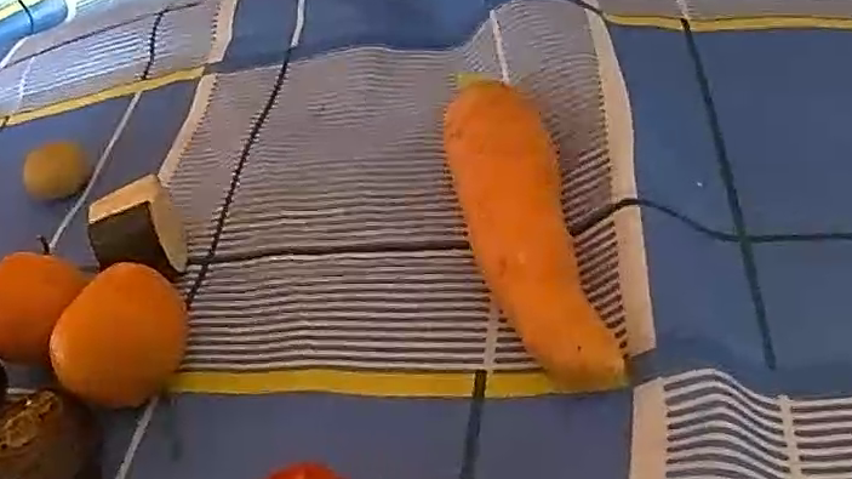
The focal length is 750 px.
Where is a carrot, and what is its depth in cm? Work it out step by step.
Position in the image: (501, 154)
Edges: (474, 257), (564, 227)
Span in pixels = sqrt((564 - 474)^2 + (257 - 227)^2) = 95 px
True span: about 2.4 cm
Distance from the camera = focal length * true span / span in pixels = 750 * 2.4 / 95 = 18.9 cm
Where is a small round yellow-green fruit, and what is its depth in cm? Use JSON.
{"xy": [56, 170], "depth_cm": 27.4}
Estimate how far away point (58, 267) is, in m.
0.21
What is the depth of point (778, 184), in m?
0.20
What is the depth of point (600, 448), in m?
0.16
